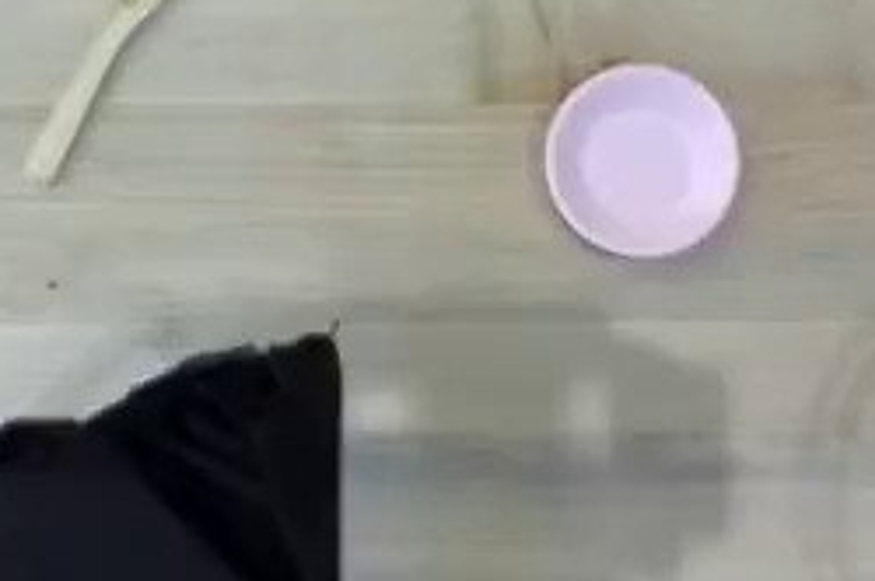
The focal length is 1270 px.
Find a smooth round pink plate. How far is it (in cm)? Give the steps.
Location: (645, 152)
Edges: (547, 161), (740, 161)
Span in the image = 740 - 547 = 193 px
Real span: about 7.8 cm
Distance from the camera = focal length * real span / span in the image = 1270 * 7.8 / 193 = 51.3 cm
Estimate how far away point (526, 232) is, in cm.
52.9
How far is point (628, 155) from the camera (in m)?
0.527
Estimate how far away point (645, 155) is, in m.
0.527
